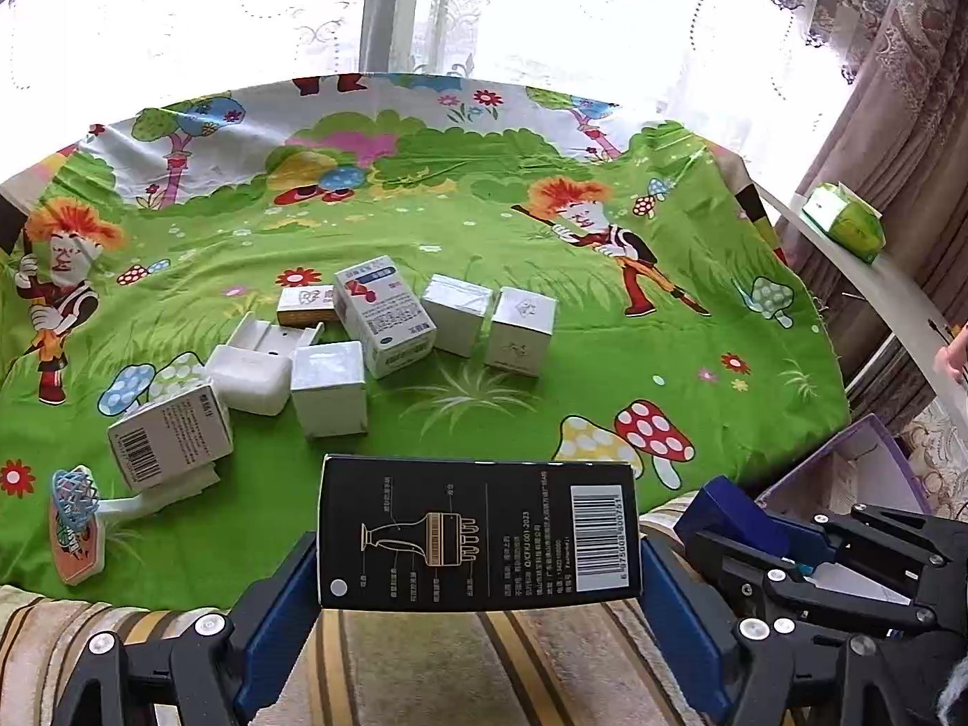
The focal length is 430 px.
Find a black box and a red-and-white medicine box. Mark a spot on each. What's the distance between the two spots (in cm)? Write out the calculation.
Black box: at (482, 535), depth ≈ 10.0 cm
Red-and-white medicine box: at (384, 314), depth ≈ 25.4 cm
Difference across the image ≈ 10.9 cm
Depth difference = 25.4 - 10.0 = 15.4 cm
Distance = sqrt(difference across the image^2 + depth difference^2) = sqrt(10.9^2 + 15.4^2) = 18.9 cm
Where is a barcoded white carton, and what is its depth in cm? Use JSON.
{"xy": [171, 433], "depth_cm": 18.2}
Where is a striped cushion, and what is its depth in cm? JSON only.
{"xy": [419, 705], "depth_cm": 11.5}
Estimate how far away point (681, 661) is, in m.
0.075
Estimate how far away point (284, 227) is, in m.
0.387
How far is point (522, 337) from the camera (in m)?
0.274
